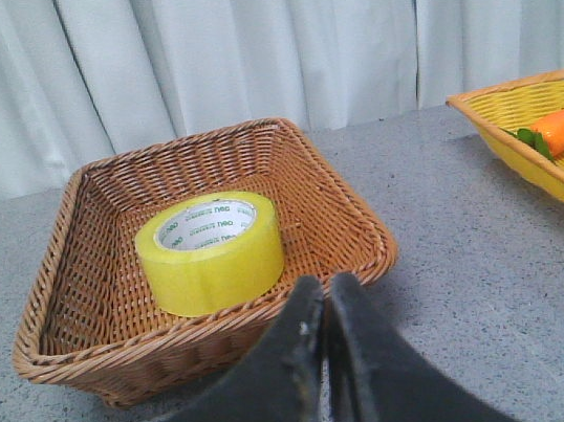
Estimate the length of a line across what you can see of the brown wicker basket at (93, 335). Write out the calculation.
Physical span: about 24.7 cm
Edges: (21, 321), (348, 186)
Span in pixels = sqrt((348 - 21)^2 + (321 - 186)^2) = 354 px
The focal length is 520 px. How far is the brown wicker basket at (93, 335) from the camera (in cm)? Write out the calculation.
Depth = focal length * physical span / span in pixels = 520 * 24.7 / 354 = 36.3 cm
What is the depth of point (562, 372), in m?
0.315
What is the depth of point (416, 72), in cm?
73.5
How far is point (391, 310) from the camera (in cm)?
38.5
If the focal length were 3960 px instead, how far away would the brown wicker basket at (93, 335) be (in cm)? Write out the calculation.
Depth = focal length * physical span / span in pixels = 3960 * 24.7 / 354 = 276.3 cm
